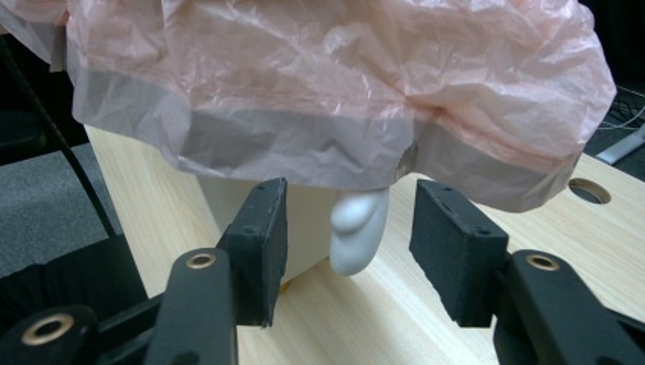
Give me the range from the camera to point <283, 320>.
about 11.7 inches
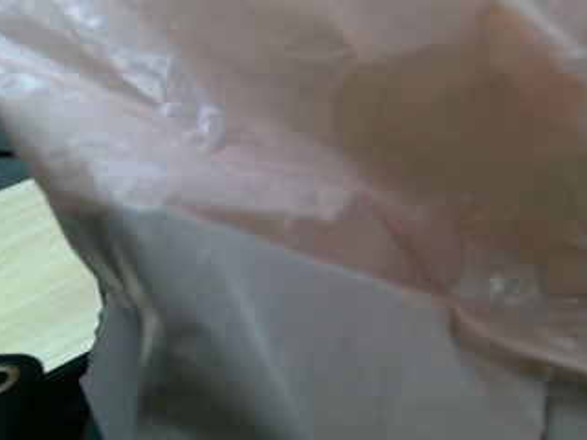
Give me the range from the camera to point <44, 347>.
about 11.5 inches
